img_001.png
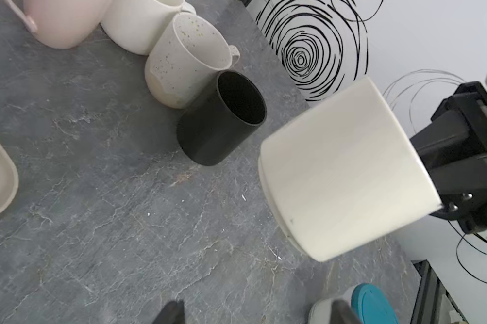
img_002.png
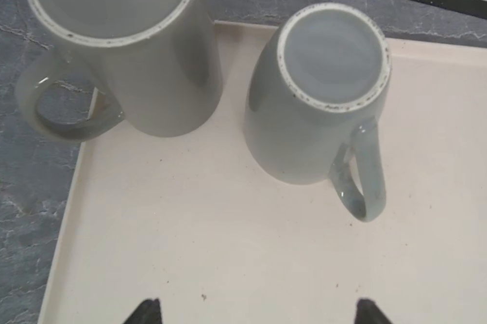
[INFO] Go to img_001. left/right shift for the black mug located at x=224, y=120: 3.6 cm left
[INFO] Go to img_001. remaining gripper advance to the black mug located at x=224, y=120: 28.3 cm
